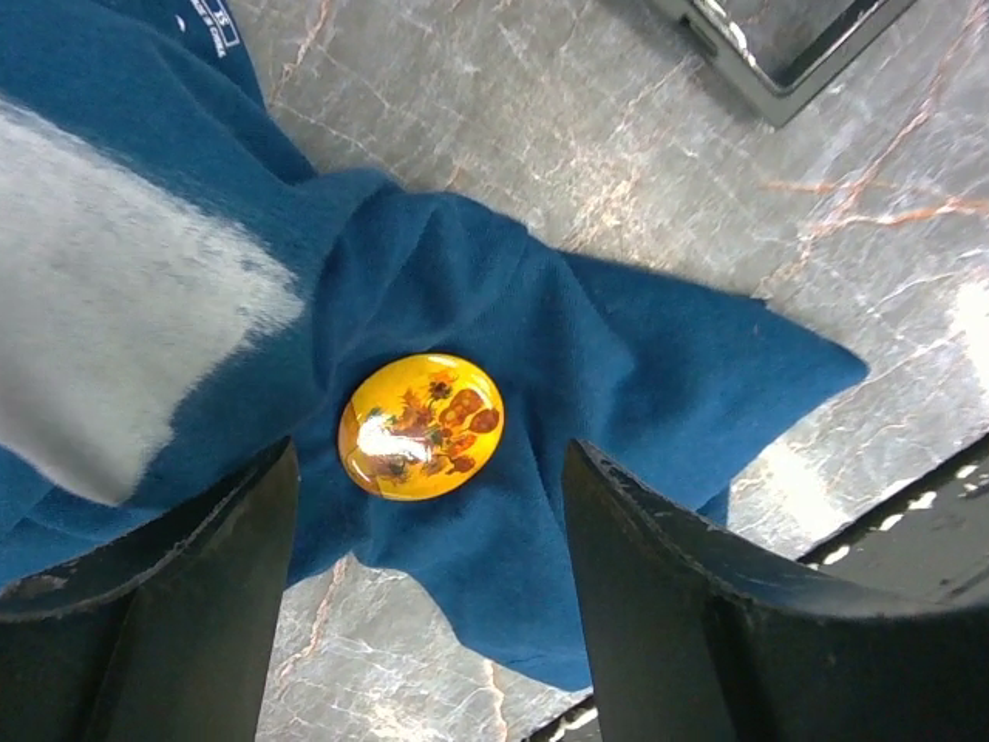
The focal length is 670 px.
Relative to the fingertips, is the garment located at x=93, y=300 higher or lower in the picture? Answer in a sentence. In the picture, the garment located at x=93, y=300 appears higher than the fingertips.
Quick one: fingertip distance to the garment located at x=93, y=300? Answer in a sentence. The garment is located 84 millimetres from the end effector's fingertips.
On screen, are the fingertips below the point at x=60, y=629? No.
